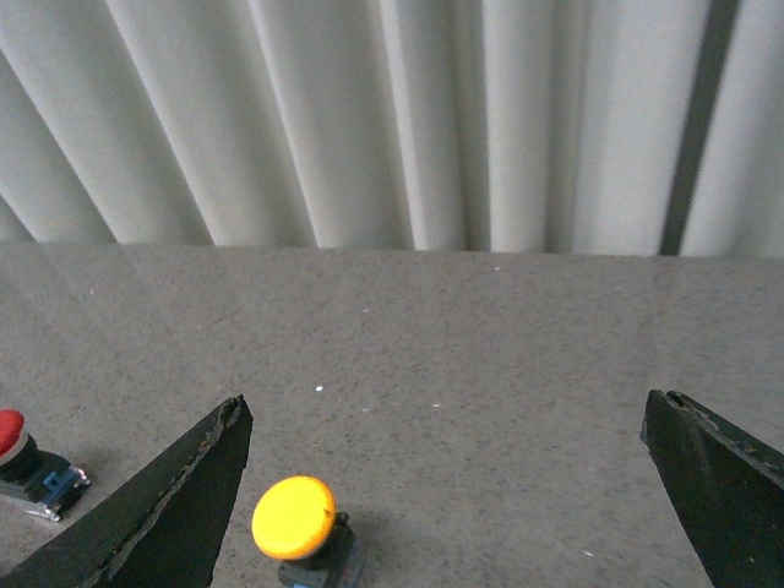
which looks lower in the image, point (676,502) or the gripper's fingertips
In the image, point (676,502) appears lower than the gripper's fingertips.
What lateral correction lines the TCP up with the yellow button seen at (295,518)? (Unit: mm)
52 mm to the left.
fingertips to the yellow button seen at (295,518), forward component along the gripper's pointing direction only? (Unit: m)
The yellow button seen at (295,518) is 0.065 m ahead.
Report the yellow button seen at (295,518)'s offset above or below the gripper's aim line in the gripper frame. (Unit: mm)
The gripper's vertical error to the yellow button seen at (295,518), expressed in its own frame, is 127 mm down.
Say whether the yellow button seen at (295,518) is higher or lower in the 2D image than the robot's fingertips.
The yellow button seen at (295,518) is lower in the 2D image.
